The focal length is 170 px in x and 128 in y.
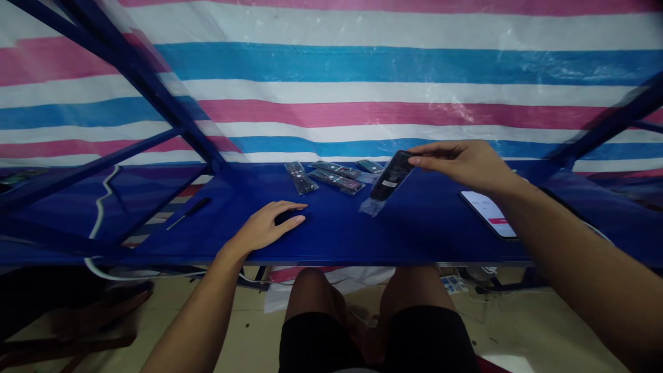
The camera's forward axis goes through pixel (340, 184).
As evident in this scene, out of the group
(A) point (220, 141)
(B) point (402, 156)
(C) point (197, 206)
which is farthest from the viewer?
(A) point (220, 141)

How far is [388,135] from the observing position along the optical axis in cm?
51.5

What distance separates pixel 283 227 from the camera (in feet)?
0.969

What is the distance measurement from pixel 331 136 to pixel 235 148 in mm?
319

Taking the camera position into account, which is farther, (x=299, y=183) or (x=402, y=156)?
(x=299, y=183)

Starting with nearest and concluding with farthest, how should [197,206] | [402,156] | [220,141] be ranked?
[402,156] < [197,206] < [220,141]

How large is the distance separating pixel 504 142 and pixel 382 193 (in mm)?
532

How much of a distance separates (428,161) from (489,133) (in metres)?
0.457

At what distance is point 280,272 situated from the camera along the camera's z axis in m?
1.030

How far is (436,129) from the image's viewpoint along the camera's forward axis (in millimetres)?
513

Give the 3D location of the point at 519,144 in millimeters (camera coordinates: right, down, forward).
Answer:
(581, -174, 537)

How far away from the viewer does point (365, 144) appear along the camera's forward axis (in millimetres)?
525

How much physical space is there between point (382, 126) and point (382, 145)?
72 millimetres

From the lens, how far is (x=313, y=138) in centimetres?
49.7

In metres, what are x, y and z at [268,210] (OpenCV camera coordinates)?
(-0.143, 0.068, 0.330)

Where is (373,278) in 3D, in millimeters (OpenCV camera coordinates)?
(183, 708, 940)

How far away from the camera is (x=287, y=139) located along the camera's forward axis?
0.517m

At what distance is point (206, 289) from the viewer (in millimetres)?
245

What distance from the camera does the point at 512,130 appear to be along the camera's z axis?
1.634 feet

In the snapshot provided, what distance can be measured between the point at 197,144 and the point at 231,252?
0.469 m

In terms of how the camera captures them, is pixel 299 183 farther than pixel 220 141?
No

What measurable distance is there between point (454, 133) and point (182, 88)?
2.476 ft
